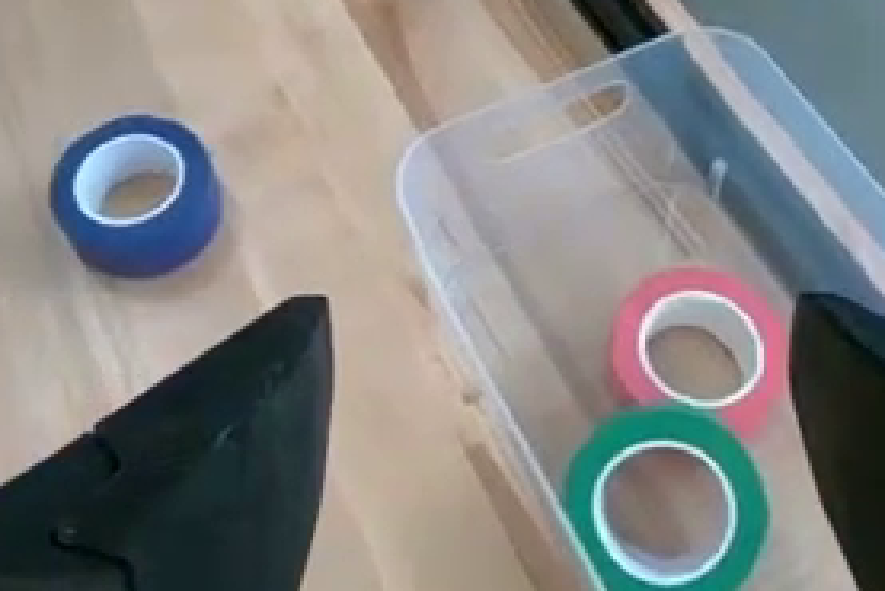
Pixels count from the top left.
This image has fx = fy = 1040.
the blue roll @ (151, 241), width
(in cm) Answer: I'd put it at 5.9 cm.
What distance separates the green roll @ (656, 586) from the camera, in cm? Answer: The depth is 30.5 cm.
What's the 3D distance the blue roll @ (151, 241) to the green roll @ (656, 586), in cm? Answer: That's roughly 21.7 cm.
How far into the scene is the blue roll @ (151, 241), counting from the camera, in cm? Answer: Looks like 38.9 cm.
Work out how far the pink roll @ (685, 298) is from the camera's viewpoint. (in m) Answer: That's 0.364 m.
